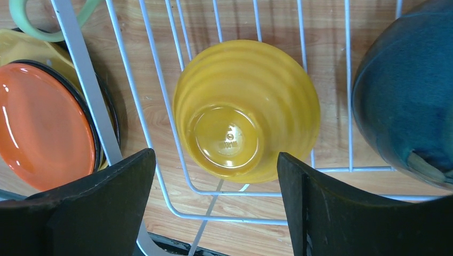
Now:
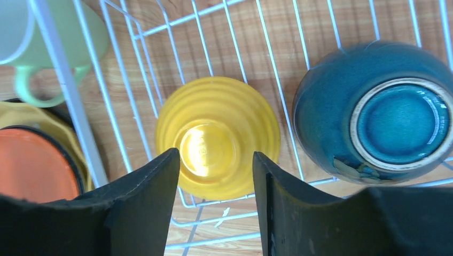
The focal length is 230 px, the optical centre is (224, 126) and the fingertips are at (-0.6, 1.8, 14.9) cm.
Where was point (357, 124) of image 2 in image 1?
out of view
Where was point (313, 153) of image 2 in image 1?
[373, 136]
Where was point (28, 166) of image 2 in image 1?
[43, 107]
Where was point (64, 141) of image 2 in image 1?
[76, 84]
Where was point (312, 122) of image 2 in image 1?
[392, 99]
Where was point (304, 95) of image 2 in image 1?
[383, 57]
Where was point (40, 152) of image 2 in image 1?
[54, 93]
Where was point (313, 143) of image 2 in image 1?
[380, 125]
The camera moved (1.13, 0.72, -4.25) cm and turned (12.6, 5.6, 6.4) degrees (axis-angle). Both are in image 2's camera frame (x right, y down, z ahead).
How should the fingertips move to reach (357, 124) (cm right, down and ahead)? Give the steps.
In image 1: out of view, so can't triangulate
Depth by eye ≈ 15.1 cm
Right of the camera = (x - centre x) * depth / focal length = (357 - 224) * 15.1 / 230 = 8.7 cm
Down from the camera = (y - centre y) * depth / focal length = (124 - 126) * 15.1 / 230 = -0.1 cm
Offset = (right, down, depth) - fingertips = (8.7, -0.1, 15.1) - (-0.6, 1.8, 14.9) = (9.3, -1.9, 0.2) cm
Between the fingers? no
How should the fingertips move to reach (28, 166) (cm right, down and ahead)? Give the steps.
In image 1: (43, 107)
Lens distortion: small
With the camera's turn undone = (43, 107) rotated by (-12.6, -5.6, -6.4) degrees = (2, 182)
Shift in x = 2 - 28 = -26 px
Pixels from centre = 2 - 224 = -222 px
Depth = (focal length * move right - pixels from centre * move ahead) / shift = (230 * 1.13 - (-222) * (-4.25)) / (-26) = (259.9 - 943.5) / (-26) = -683.6 / (-26) = 26.3 cm
Right of the camera ≈ -22.7 cm
Down from the camera ≈ 4.6 cm
Offset = (right, down, depth) - fingertips = (-22.7, 4.6, 26.3) - (-0.6, 1.8, 14.9) = (-22.1, 2.8, 11.4) cm
Between the fingers? no
